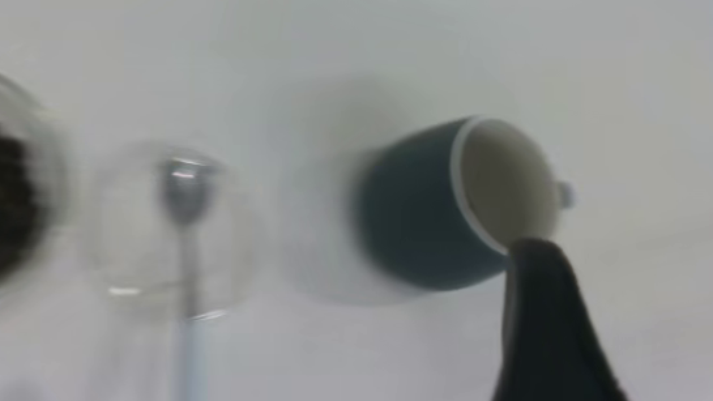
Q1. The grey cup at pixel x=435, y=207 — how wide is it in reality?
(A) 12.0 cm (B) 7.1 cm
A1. (A)

